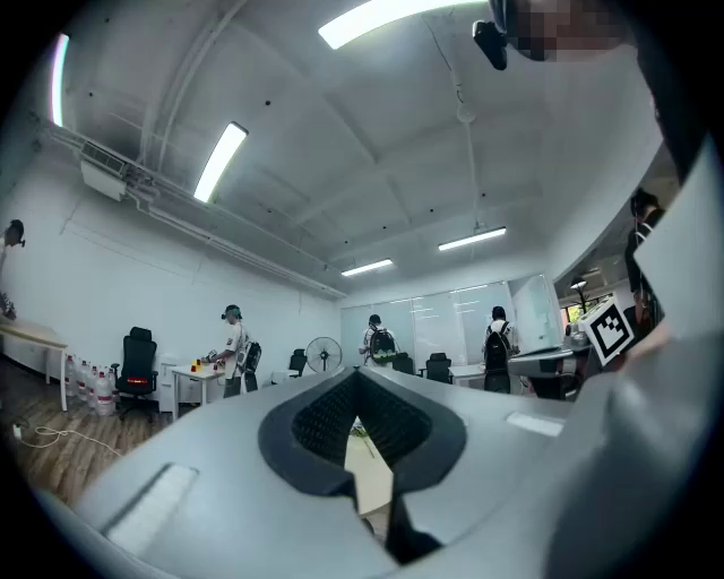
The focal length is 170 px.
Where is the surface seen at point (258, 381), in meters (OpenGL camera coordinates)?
(-2.128, -1.998, -3.018)

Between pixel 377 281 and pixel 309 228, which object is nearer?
pixel 309 228

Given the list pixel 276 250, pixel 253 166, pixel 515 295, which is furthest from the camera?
pixel 276 250

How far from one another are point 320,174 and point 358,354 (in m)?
4.514

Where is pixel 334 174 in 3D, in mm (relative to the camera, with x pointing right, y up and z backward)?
(-440, 1985, -2659)

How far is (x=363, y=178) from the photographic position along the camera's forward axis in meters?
2.638

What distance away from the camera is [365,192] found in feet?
10.032

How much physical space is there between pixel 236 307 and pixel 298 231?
2.549m

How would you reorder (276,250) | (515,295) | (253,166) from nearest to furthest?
(253,166), (515,295), (276,250)

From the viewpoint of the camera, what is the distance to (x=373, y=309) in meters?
4.915

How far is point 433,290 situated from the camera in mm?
4150

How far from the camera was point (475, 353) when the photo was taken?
10.563ft

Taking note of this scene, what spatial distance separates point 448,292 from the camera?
3.931 m

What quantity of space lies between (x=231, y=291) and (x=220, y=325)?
718mm

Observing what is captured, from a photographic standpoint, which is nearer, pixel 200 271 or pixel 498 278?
pixel 200 271

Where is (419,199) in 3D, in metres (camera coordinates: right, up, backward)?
(1.225, 1.804, -3.160)

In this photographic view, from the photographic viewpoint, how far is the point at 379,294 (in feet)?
16.227

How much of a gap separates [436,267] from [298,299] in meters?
3.785

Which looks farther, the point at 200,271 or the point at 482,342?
the point at 482,342

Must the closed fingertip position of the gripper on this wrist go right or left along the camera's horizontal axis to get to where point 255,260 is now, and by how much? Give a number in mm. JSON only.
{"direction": "left", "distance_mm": 2095}

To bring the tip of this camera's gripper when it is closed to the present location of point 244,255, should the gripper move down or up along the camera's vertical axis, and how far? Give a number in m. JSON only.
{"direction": "up", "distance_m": 0.671}

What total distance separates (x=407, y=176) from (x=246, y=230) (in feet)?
11.844

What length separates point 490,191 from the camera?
273.9cm

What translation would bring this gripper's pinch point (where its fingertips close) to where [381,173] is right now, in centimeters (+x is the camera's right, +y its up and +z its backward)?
(38.2, 203.7, -251.6)

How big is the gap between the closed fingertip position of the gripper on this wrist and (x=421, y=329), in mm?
4344

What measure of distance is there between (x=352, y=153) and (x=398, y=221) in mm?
1888

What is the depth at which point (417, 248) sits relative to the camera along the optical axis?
14.944 feet
